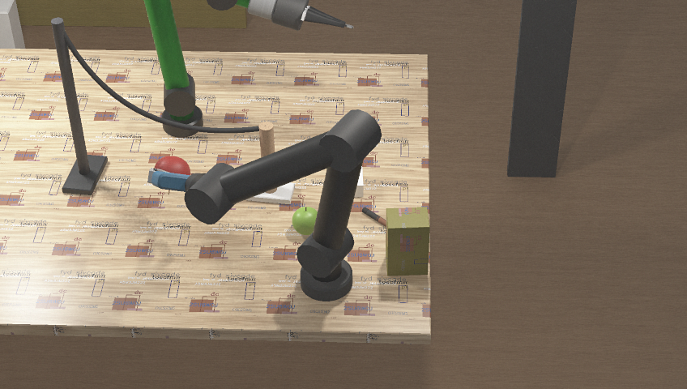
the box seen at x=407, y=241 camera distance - 2.53 m.
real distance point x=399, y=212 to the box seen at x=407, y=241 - 0.06 m.
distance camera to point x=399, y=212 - 2.54 m.
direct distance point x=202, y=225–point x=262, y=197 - 0.14 m.
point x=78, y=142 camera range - 2.76 m.
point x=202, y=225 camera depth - 2.72 m.
